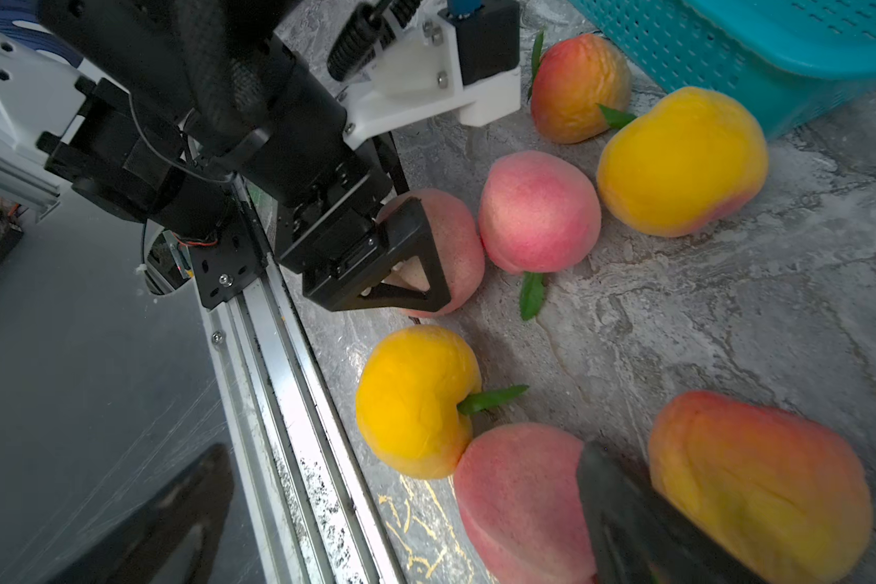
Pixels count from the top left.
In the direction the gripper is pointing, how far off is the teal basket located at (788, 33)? 11.7cm
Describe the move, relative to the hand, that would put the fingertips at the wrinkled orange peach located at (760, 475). right: 13.6cm, down: 4.2cm and forward: 2.6cm
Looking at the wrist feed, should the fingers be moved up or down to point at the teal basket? up
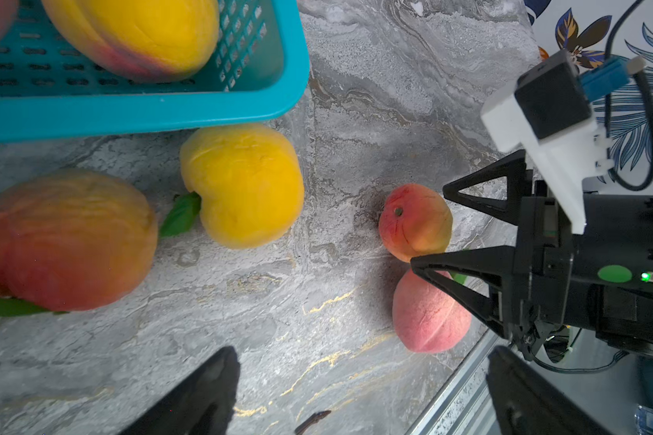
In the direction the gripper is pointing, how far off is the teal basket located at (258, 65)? 11.2cm
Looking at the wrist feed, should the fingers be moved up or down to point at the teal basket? up
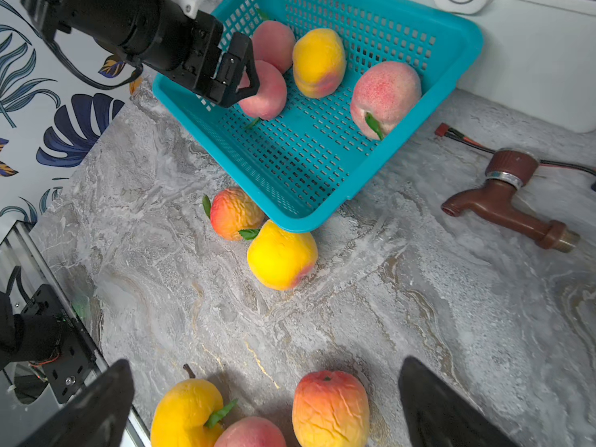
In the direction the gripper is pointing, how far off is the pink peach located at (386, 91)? 26.1cm
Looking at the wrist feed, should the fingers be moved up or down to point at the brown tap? up
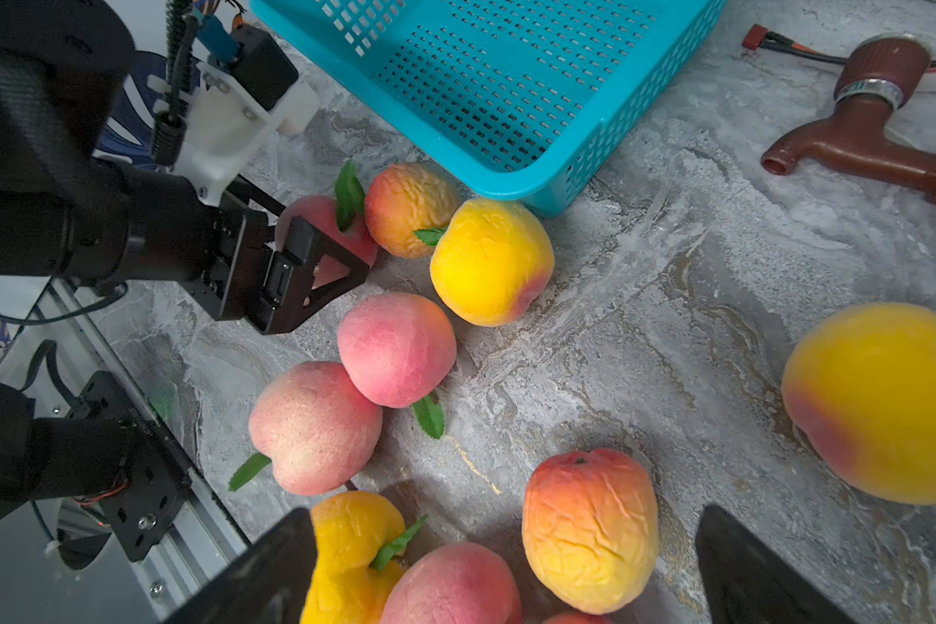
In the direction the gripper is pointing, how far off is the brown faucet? 18.5cm
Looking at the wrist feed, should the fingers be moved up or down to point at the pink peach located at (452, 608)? down
